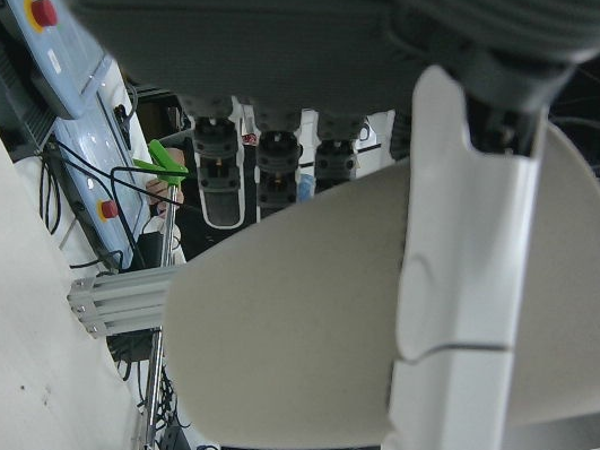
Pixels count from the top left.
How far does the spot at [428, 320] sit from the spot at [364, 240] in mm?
Approx. 28 millimetres
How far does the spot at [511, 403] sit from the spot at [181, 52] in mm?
Approx. 87 millimetres
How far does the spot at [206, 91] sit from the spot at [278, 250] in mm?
Approx. 39 millimetres
